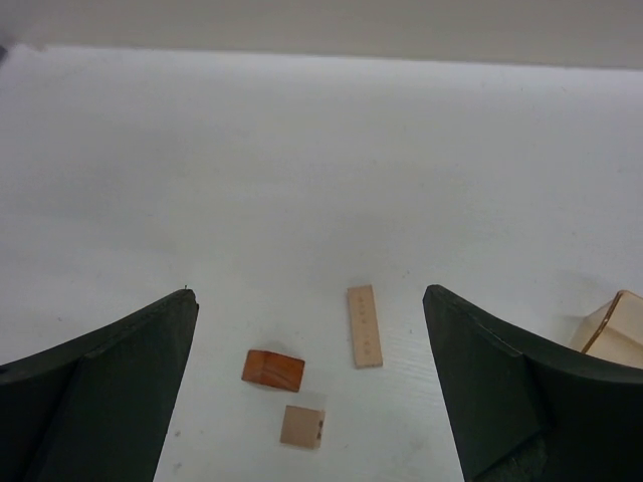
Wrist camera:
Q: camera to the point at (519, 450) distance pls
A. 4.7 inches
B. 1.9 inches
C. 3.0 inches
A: C
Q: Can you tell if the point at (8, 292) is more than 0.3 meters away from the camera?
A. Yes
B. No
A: A
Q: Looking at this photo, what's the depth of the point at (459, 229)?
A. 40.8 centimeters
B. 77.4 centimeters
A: A
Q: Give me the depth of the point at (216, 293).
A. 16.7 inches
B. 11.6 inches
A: A
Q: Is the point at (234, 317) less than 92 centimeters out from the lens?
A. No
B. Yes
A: B
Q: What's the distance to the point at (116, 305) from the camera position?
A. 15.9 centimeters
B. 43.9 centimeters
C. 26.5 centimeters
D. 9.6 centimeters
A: B
